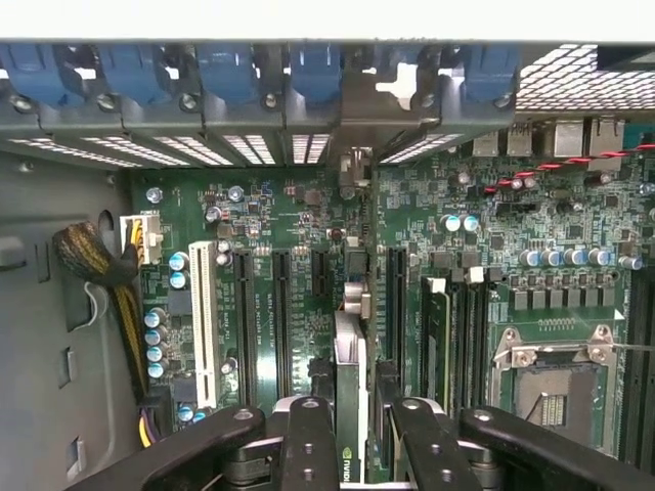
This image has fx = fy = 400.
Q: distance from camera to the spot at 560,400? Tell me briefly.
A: 23.4 cm, roughly.
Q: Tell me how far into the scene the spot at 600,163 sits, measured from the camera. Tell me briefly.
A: Depth: 19.2 cm.
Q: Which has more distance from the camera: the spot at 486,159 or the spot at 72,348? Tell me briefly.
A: Probably the spot at 486,159.
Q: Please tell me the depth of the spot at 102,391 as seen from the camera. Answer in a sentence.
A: I'd say 18.5 cm.
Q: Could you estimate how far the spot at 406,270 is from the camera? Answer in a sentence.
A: It's roughly 21.3 cm from the lens.
